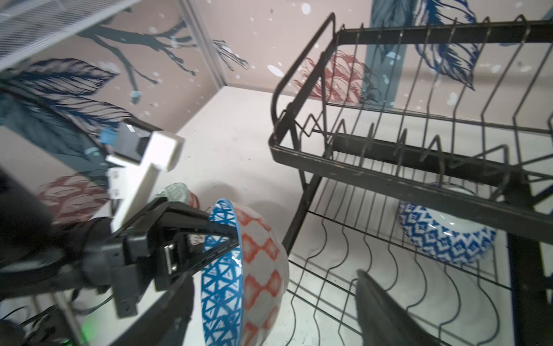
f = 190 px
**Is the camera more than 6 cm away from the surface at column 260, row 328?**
yes

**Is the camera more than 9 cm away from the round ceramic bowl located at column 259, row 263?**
yes

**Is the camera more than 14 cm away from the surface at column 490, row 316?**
yes

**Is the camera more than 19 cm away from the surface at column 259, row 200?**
yes

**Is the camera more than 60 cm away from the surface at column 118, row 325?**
no

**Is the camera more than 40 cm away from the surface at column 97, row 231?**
no

